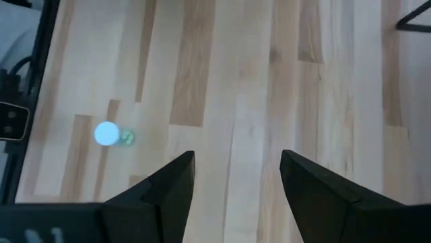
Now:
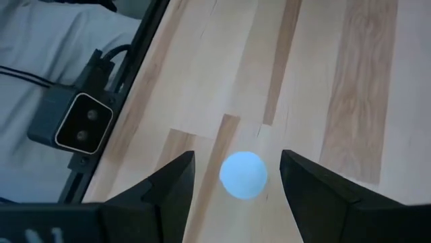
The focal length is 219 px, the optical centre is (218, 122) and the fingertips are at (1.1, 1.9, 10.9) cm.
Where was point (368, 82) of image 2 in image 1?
[197, 66]
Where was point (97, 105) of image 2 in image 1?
[14, 108]
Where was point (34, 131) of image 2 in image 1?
out of view
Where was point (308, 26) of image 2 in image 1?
[161, 31]
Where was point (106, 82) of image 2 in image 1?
[18, 90]
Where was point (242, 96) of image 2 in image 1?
[120, 85]
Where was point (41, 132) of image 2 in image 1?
out of view
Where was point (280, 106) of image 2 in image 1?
[145, 89]
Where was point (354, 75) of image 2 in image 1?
[189, 64]
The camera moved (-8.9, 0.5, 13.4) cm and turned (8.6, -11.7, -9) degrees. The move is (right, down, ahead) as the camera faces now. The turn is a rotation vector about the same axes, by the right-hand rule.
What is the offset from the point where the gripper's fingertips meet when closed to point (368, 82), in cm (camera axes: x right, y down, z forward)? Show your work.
Same point in image 1: (197, 66)
Lens distortion: small
With the camera's turn undone = (197, 66) rotated by (-8.6, 11.7, 9) degrees = (248, 101)
Shift in x = 248 - 368 = -120 px
Pixels from centre = 248 - 218 = 30 px
Depth = (focal length · move right - pixels from centre · move ahead) / shift = (219 · (-8.9) - 30 · 13.4) / (-120) = (-1949.1 - 402) / (-120) = -2351.1 / (-120) = 19.6 cm
Right of the camera ≈ 13.6 cm
Down from the camera ≈ -3.6 cm
From the fingertips = (right, down, depth) - fingertips = (13.6, -3.6, 19.6) - (1.1, 1.9, 10.9) = (12.5, -5.5, 8.7) cm
Would closing now pinch that exact spot? no
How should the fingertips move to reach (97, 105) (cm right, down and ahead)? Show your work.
Same point in image 1: (14, 108)
Lens distortion: small, but the shift is too small to rely on once the turn is undone
Depth ≈ 17.9 cm
Right of the camera = (x - centre x) · depth / focal length = (97 - 218) · 17.9 / 219 = -9.9 cm
Down from the camera = (y - centre y) · depth / focal length = (105 - 122) · 17.9 / 219 = -1.4 cm
From the fingertips = (right, down, depth) - fingertips = (-9.9, -1.4, 17.9) - (1.1, 1.9, 10.9) = (-11.0, -3.3, 7.0) cm
Would closing now pinch that exact spot? no
